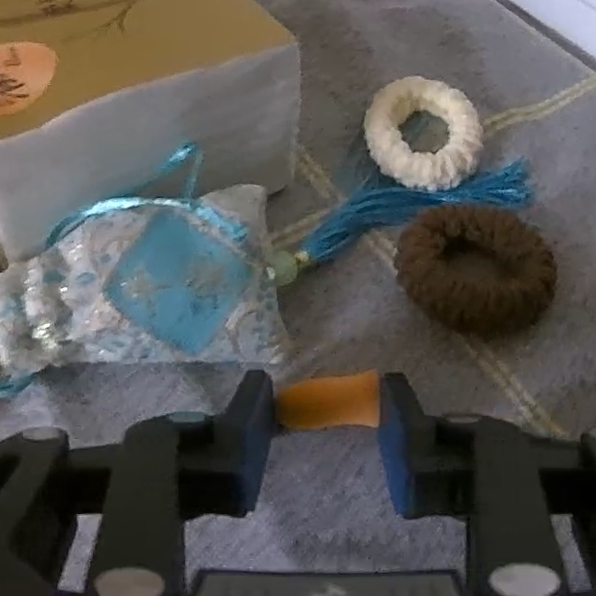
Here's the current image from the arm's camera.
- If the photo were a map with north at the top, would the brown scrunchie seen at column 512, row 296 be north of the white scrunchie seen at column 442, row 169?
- no
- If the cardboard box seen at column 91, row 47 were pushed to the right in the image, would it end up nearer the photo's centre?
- yes
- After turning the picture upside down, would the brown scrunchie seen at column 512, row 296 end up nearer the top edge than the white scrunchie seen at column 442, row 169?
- yes
